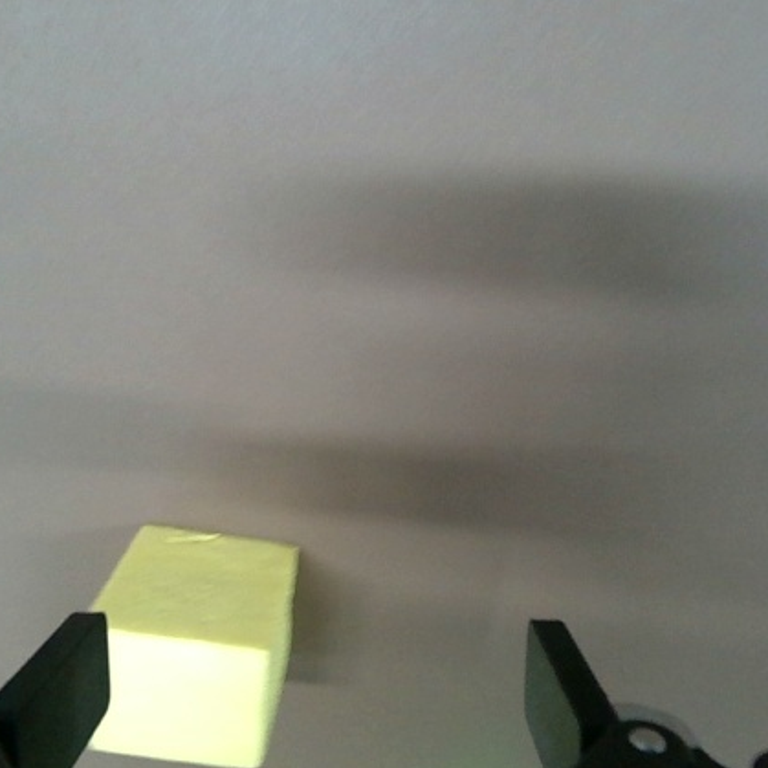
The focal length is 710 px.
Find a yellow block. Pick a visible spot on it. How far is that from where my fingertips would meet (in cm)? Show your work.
Where the fingertips would meet: at (318, 655), depth ~ 16.4 cm
Yellow block: at (202, 646), depth ~ 22.9 cm
Ahead = object depth - fingertip depth = 22.9 - 16.4 = 6.5 cm
Right of the fingertips ~ -4.2 cm
Down from the fingertips ~ 2.2 cm
Total distance = sqrt(ahead**2 + right**2 + down**2) = sqrt(6.5**2 + (-4.2)**2 + 2.2**2) = 8.0 cm
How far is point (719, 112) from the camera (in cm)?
21.1
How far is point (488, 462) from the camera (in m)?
0.262
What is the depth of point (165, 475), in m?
0.275
